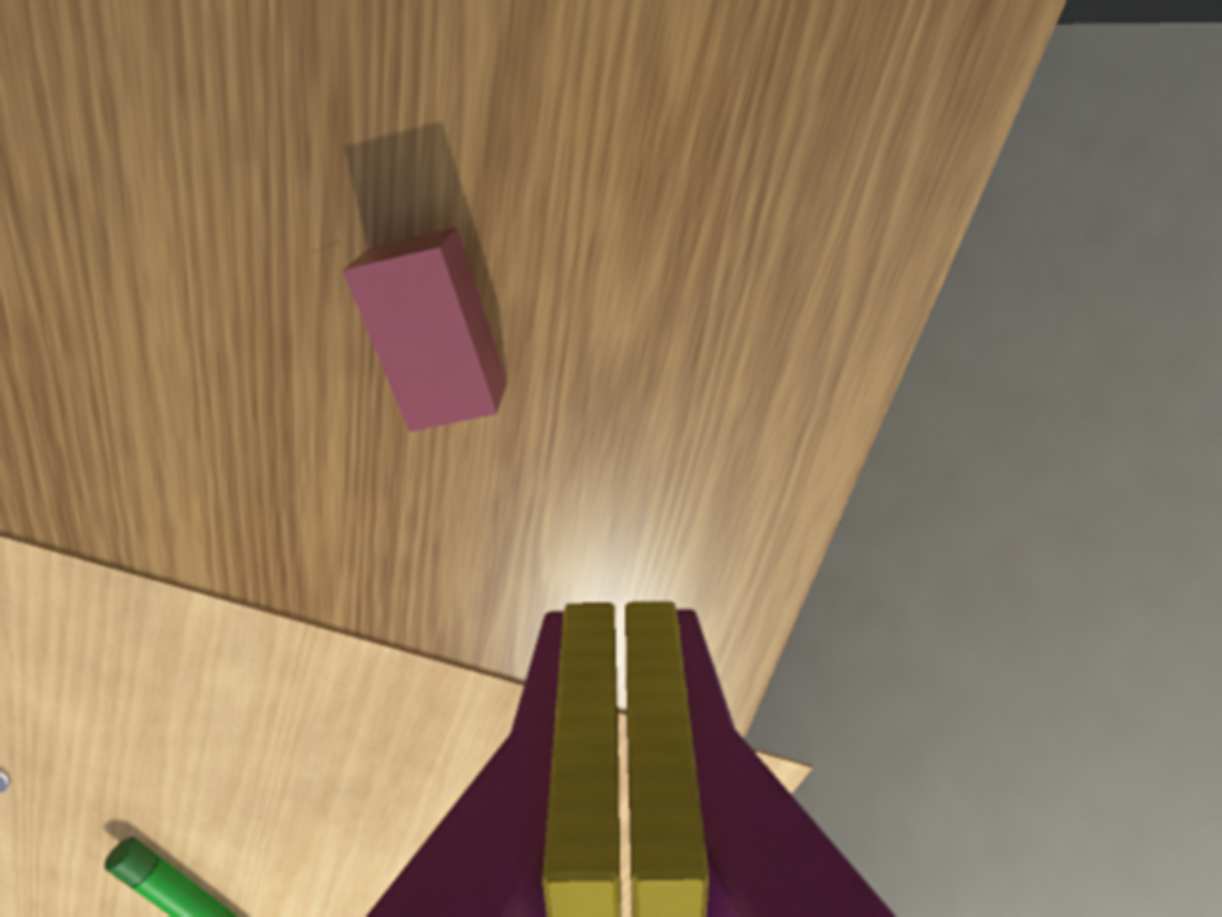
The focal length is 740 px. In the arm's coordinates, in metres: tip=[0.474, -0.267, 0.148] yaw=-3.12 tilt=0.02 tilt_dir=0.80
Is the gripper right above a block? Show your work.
Block: at (428, 329)
Where the gripper would land: (622, 322)
Offset right in the picture ≈ -0.045 m
Offset up in the picture ≈ 0.006 m
Picture right, in the arm's axes = (cos(yaw), sin(yaw)) = (cos(-3.12), sin(-3.12)) = (-1.000, -0.022)
Picture up, in the arm's axes = (-sin(yaw), cos(yaw)) = (0.022, -1.000)
Move = offset right × picture right + offset up × picture up = -0.045 × (-1.000, -0.022) + 0.006 × (0.022, -1.000) = (0.045, -0.005) m
New position = tip + move = (0.474, -0.267) + (0.045, -0.005) = (0.519, -0.272) m
Length of the move = √(0.045² + (-0.005)²) = 0.045 m
Lined up (within 0.02 m)? 0.045 ≥ 0.02, so no
